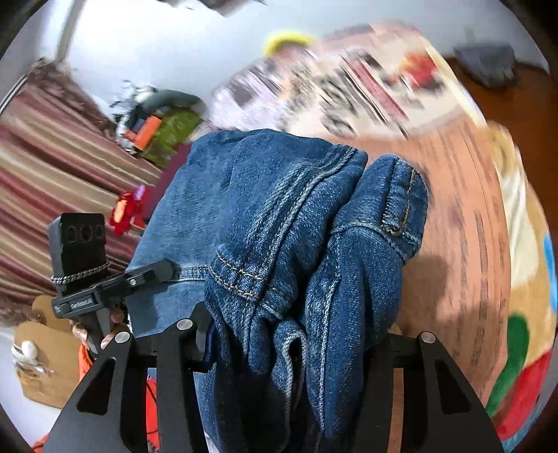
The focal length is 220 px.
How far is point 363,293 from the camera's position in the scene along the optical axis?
2.53 inches

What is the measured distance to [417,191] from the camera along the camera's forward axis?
0.254 feet

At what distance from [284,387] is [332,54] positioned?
690mm

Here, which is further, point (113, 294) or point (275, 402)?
point (113, 294)

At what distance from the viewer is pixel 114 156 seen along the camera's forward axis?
143.3 centimetres

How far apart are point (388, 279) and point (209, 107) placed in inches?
76.73

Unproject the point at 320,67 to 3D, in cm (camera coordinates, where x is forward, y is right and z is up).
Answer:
(45.8, 13.5, 45.6)

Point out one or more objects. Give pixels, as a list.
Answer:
- bed cover (464, 216)

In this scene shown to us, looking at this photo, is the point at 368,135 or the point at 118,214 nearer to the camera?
the point at 368,135

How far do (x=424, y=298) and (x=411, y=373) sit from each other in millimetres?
139

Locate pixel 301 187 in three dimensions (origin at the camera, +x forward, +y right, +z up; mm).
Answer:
(82, 11, 17)

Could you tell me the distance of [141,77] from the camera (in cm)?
122.0

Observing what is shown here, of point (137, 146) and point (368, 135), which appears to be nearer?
point (368, 135)

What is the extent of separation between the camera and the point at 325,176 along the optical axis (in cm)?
8.6

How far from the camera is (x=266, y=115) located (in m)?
0.545

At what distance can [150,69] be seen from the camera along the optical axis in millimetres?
1151

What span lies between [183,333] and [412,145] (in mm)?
386

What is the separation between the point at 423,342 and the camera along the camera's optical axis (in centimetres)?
6.0
